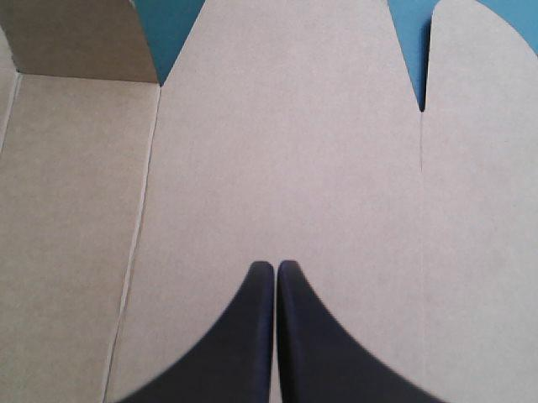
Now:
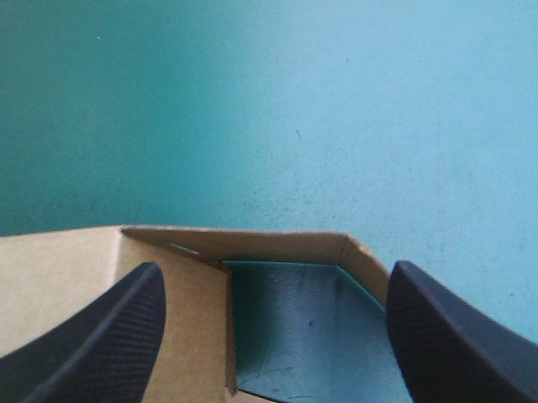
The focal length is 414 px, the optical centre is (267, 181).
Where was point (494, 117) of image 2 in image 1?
out of view
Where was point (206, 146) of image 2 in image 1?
out of view
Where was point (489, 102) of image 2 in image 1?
out of view
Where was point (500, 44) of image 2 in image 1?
out of view
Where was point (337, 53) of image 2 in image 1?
out of view
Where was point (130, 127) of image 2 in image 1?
out of view
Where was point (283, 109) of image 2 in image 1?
out of view
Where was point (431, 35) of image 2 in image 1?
out of view
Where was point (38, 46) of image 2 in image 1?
out of view
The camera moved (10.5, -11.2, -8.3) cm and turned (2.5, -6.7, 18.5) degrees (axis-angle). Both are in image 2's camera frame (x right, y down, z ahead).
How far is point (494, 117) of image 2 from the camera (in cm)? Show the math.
Same point in image 1: out of view, so can't triangulate
Depth ≈ 36.7 cm
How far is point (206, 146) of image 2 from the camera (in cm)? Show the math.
Same point in image 1: out of view, so can't triangulate
Depth ≈ 40.1 cm
